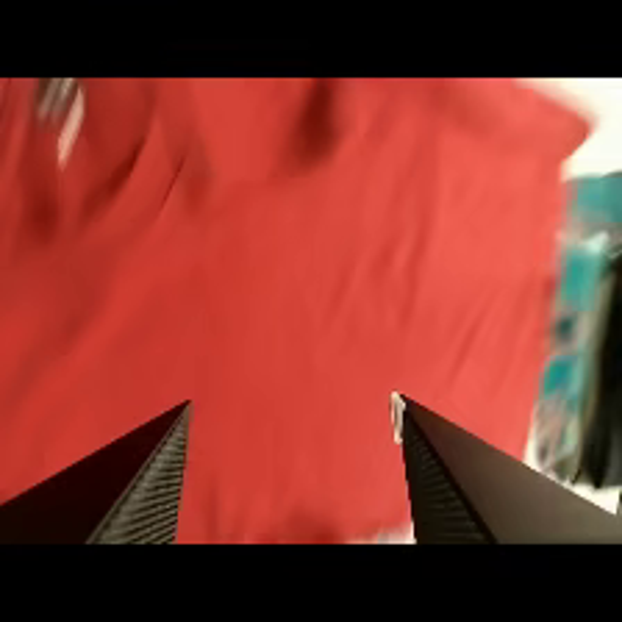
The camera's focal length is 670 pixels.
does the camera sit more than 180 millimeters from pixel (265, 467)
yep
What depth would a depth sensor at the camera report for pixel (484, 198)?
about 554 millimeters
From the camera, how far is pixel (87, 115)?
about 279 millimeters
the depth at pixel (409, 109)?
about 453 millimeters
